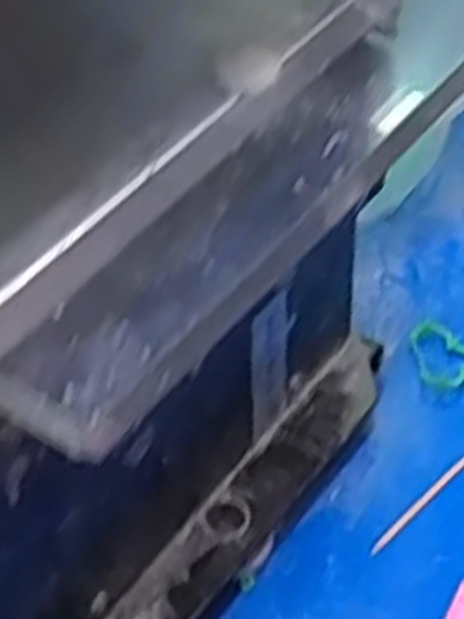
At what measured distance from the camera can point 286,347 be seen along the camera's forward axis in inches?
11.99

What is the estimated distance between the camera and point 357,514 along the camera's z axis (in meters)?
0.315

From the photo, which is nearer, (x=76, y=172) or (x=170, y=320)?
(x=170, y=320)

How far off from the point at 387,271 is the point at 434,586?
0.396ft

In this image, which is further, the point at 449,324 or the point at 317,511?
the point at 449,324

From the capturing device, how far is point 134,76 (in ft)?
0.672

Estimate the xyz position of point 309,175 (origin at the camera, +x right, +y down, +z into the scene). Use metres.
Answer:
(0.012, -0.021, 0.179)

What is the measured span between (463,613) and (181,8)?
167 mm

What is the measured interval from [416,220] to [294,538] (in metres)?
0.136

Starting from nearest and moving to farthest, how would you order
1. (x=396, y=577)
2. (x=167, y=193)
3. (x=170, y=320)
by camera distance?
(x=170, y=320), (x=167, y=193), (x=396, y=577)

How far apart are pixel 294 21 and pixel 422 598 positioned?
161 mm

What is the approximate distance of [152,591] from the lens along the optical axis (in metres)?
0.285

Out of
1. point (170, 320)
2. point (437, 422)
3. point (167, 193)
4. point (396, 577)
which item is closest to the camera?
point (170, 320)

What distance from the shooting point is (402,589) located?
29.7 cm

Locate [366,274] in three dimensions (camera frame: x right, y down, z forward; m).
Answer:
(0.046, -0.012, 0.377)

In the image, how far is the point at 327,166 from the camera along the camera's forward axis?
0.591 ft

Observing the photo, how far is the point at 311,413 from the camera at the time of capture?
0.323 metres

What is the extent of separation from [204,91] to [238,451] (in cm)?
13.3

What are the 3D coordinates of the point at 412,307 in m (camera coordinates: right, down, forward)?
(0.059, -0.001, 0.366)

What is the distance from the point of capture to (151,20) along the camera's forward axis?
215 millimetres

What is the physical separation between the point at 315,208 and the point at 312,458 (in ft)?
0.484

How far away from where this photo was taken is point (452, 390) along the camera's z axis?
342mm
